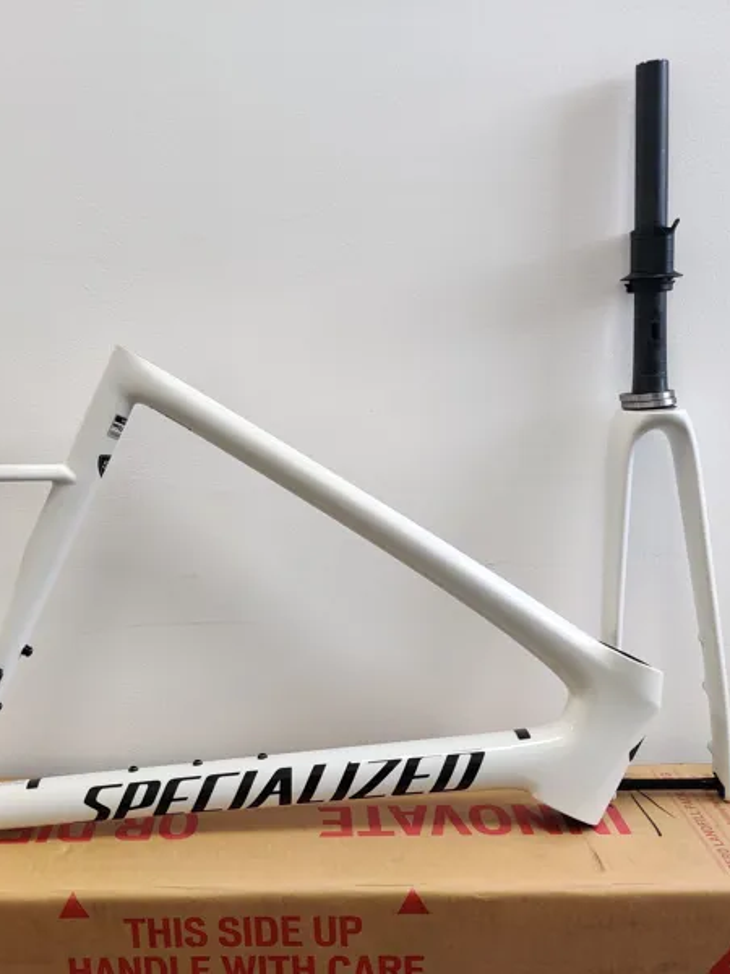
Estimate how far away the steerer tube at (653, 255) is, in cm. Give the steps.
Opposite edges: (657, 60), (646, 409)
Real size ≈ 31.0 cm
Size in pixels = √((657 − 646)² + (409 − 60)²) = 349 px
Focal length ≈ 1010 px
Distance = focal length × real size ÷ size in pixels = 1010 × 31.0 ÷ 349 = 89.7 cm
